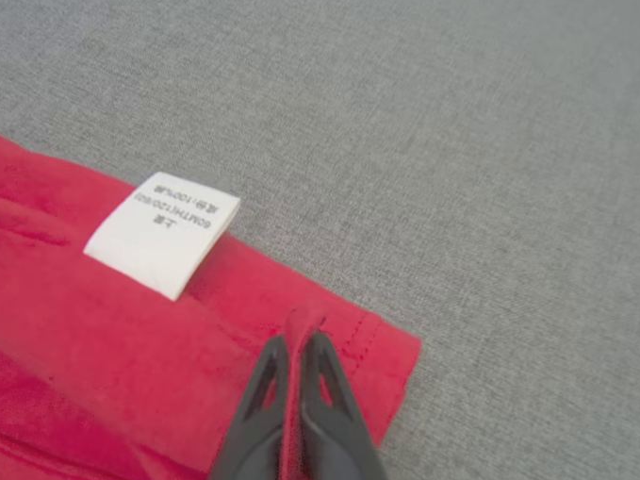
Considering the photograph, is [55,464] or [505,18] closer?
[55,464]

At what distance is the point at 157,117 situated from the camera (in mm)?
165

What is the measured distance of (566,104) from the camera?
0.596 ft

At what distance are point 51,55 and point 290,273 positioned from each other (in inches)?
5.20

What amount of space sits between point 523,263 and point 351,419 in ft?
0.309

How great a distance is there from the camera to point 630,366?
132 mm

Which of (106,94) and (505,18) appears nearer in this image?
(106,94)

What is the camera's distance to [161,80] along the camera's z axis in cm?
17.4

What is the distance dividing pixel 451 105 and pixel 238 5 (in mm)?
96

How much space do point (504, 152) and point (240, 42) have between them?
10.5 cm

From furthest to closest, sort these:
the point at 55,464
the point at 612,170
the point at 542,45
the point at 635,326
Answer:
the point at 542,45 → the point at 612,170 → the point at 635,326 → the point at 55,464

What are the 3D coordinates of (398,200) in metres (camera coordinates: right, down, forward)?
(0.024, -0.012, 0.152)

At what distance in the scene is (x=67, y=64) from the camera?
17.8 centimetres

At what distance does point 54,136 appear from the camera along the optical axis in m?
0.159

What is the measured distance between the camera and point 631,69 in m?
0.196

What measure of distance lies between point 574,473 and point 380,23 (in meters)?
0.173

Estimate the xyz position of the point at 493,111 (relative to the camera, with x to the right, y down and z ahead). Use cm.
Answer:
(6.1, -4.4, 17.6)

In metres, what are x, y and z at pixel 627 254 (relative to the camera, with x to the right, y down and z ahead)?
(0.096, 0.005, 0.151)

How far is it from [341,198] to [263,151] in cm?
3.1

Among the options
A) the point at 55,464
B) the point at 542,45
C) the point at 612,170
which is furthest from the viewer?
the point at 542,45

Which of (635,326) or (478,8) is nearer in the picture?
(635,326)

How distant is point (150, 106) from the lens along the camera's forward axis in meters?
0.168

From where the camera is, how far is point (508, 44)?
19.7 cm
